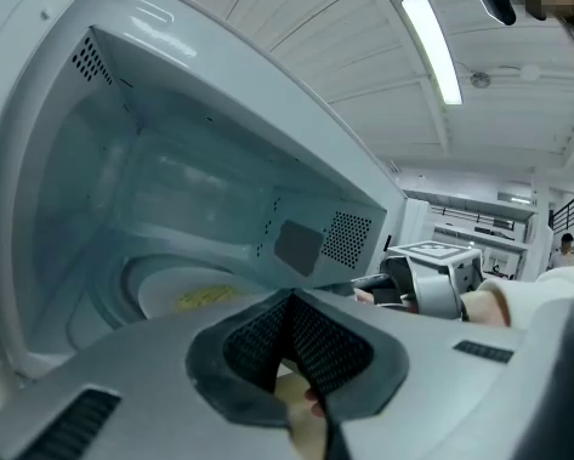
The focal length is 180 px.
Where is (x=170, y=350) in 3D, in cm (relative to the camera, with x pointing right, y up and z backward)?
(-3.9, -4.2, -5.3)

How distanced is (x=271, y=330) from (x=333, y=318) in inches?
1.39

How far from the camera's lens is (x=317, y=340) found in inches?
3.39

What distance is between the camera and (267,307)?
0.090 metres

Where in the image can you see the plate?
[176, 289]

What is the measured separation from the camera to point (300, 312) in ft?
0.323

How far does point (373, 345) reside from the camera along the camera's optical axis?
0.058 meters

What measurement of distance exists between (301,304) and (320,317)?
1.6 centimetres

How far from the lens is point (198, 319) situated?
0.074m

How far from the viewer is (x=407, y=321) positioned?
0.067 meters

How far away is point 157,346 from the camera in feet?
0.173

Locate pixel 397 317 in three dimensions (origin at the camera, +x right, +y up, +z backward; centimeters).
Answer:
(4.7, -4.0, -7.1)

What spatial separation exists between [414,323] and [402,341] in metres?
0.014

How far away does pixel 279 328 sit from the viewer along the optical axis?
10.1 centimetres
